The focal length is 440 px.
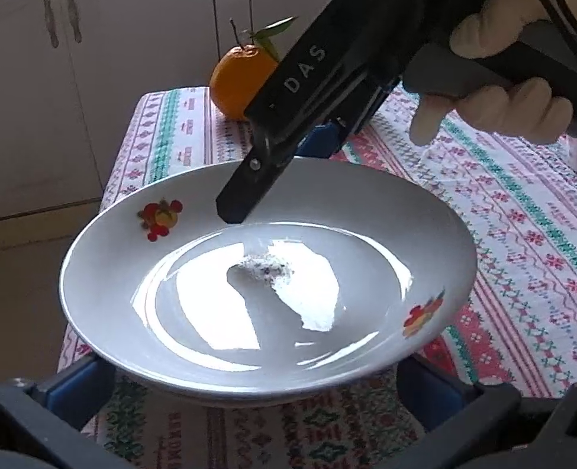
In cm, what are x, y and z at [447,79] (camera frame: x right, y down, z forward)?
(7.4, -7.2, 18.7)

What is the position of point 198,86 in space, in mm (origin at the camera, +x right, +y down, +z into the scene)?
(-222, -375, 1054)

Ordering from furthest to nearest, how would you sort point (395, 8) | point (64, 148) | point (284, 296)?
point (64, 148) → point (284, 296) → point (395, 8)

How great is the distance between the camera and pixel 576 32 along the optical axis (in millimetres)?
147

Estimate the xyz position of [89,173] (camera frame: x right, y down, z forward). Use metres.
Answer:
(-0.541, -0.170, 1.114)

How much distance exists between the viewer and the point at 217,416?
0.190m

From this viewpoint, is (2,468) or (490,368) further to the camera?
(490,368)

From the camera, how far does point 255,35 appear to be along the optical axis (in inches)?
16.55

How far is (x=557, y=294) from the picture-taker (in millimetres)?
250

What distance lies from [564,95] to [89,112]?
1090 millimetres

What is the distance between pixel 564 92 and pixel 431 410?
5.98 inches

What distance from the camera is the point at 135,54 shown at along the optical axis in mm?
964

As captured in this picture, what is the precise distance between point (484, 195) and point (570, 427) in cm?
30.5

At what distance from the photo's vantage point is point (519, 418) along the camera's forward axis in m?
0.080

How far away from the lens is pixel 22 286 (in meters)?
1.054

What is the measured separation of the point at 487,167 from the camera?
387mm

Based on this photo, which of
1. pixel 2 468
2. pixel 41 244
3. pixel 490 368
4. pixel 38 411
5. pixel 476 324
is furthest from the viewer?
pixel 41 244

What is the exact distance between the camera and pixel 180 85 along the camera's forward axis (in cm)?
104.4

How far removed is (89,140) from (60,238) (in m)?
0.340

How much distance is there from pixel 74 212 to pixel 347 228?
1149mm

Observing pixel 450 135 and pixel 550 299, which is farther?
pixel 450 135

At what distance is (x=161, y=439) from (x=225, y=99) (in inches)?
13.57

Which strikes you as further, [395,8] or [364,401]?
[364,401]
